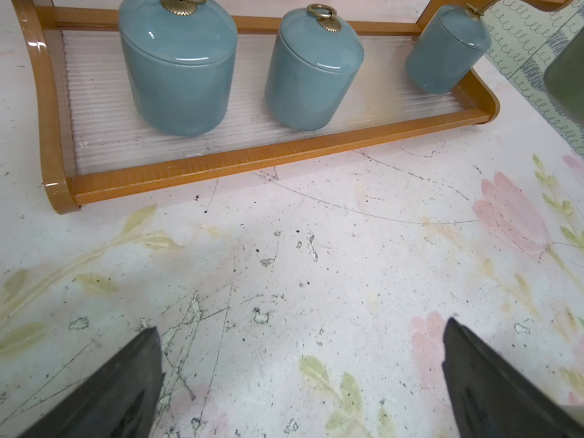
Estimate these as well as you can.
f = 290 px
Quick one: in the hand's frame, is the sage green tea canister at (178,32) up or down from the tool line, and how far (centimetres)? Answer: Move the gripper 8.1 centimetres up.
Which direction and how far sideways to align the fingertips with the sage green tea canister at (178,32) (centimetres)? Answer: It comes to 7.9 centimetres left.
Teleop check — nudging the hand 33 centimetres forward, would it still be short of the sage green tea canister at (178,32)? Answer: No.
